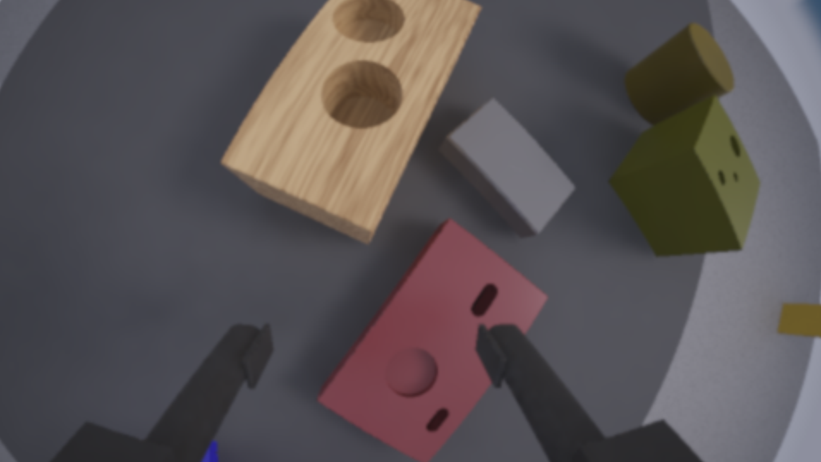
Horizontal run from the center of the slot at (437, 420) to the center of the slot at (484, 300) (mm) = 62
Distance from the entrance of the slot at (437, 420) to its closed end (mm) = 12
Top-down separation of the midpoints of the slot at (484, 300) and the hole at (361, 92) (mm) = 99
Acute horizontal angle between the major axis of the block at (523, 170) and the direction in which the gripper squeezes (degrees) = 46
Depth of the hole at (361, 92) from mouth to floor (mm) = 31
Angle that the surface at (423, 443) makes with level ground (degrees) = 0
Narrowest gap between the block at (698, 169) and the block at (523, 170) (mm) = 45
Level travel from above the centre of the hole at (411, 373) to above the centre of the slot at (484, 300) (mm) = 47
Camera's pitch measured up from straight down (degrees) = 11
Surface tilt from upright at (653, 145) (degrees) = 0
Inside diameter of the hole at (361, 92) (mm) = 31
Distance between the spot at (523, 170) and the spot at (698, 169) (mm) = 97
